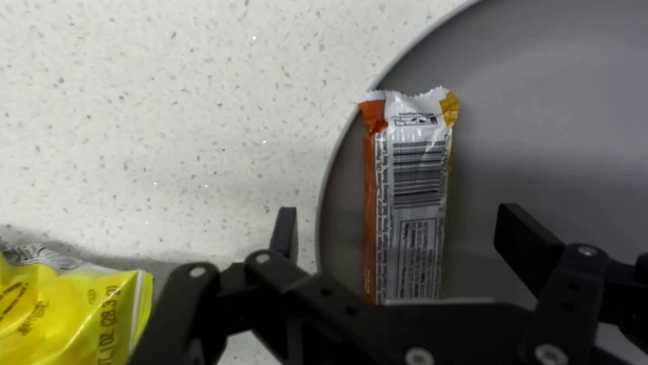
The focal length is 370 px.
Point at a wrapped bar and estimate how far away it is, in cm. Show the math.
Pixel: (412, 203)
Endpoints: (363, 196), (446, 194)
Span in the image = sqrt((446 - 363)^2 + (196 - 194)^2) = 83 px
True span ≈ 4.0 cm
Distance = focal length * true span / span in the image = 370 * 4.0 / 83 = 17.8 cm
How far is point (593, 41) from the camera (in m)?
0.179
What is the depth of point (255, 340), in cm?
23.6
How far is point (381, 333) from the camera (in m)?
0.074
